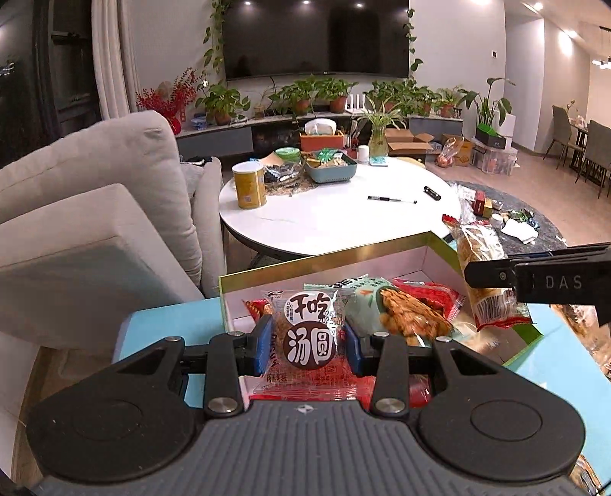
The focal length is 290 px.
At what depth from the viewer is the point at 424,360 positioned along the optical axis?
89 mm

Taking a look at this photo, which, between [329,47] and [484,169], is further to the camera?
[484,169]

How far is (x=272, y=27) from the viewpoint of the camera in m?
1.698

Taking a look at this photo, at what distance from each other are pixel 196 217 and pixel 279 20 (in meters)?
2.026

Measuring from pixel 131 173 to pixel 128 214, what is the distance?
0.075m

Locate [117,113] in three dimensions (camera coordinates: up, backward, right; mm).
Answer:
(995, -1514, -1324)

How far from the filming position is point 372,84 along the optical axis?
2153mm

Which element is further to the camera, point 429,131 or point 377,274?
point 429,131

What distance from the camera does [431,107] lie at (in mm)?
2233

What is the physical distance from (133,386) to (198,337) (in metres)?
0.273

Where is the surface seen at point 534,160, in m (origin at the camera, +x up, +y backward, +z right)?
(1.302, -2.833, 3.157)

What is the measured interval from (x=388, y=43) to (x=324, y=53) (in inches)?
23.89

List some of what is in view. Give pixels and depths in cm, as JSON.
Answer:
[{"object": "green-and-gold box", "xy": [324, 260], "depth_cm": 32.4}, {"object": "brown round label", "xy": [310, 336], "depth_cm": 13.2}, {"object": "grey sofa", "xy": [95, 214], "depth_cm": 24.3}, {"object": "pale green packet", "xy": [385, 309], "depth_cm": 21.6}]

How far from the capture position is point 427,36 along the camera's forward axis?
1.932 metres

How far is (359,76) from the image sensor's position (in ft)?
6.847

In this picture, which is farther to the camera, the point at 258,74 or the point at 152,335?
the point at 258,74

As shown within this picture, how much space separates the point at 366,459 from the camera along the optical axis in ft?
0.145

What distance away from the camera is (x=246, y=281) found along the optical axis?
304mm
